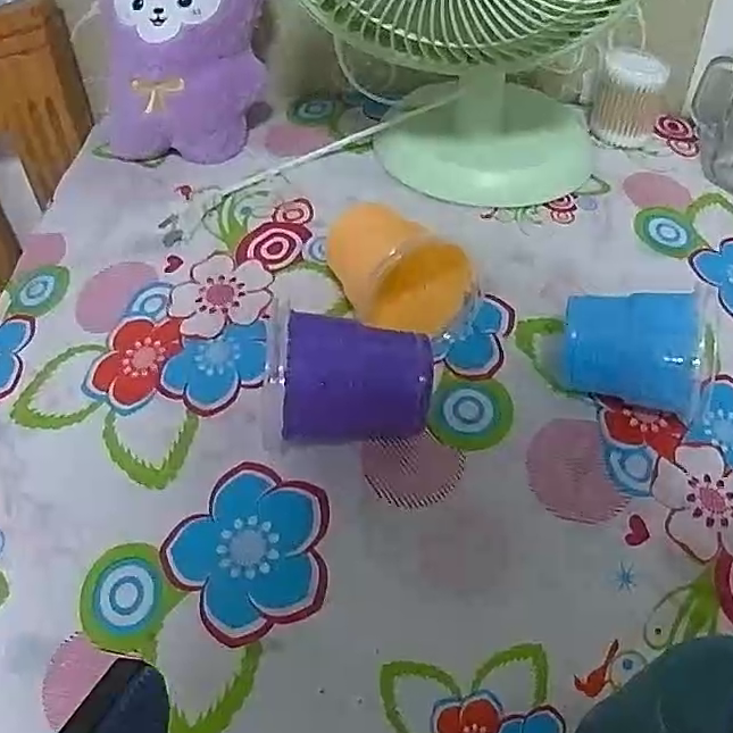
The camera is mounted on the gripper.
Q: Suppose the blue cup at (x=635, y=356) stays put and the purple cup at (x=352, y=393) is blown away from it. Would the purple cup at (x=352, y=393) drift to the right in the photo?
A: no
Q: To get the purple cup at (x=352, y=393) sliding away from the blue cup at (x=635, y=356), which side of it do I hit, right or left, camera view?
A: right
